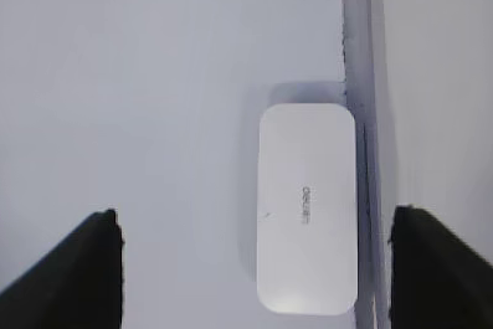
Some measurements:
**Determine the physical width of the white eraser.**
The white eraser: about 6.1 centimeters.

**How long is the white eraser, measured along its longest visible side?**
13.0 centimeters or so.

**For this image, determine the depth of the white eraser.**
38.7 centimeters.

